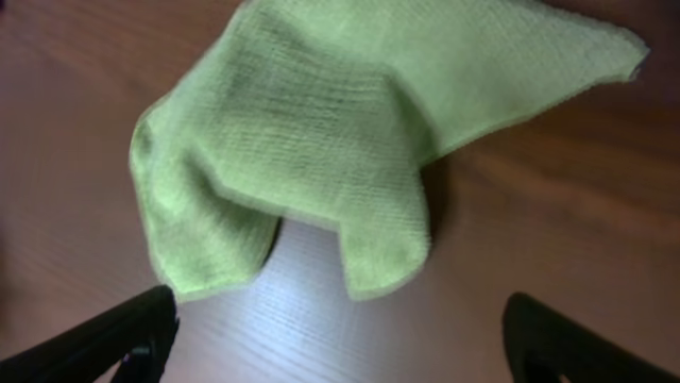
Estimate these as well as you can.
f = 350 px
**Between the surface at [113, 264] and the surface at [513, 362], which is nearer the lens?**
The surface at [513, 362], it seems.

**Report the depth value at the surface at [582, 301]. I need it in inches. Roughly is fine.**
It's 8 inches away.

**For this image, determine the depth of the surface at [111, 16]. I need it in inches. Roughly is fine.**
Looks like 11 inches.

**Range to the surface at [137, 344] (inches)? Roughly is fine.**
About 3 inches.

